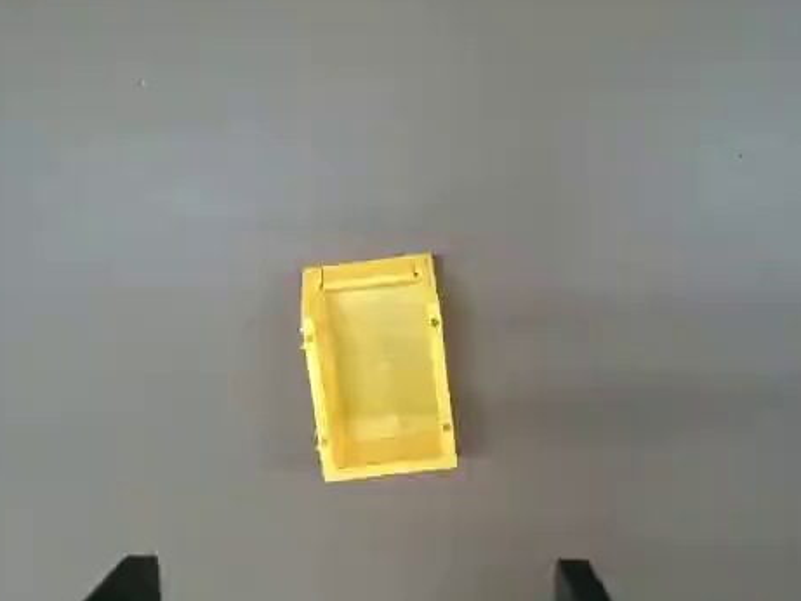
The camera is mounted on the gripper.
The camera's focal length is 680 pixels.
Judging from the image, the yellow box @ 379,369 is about 7 inches long.
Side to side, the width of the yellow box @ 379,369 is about 5 inches.
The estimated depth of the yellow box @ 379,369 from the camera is 25 inches.
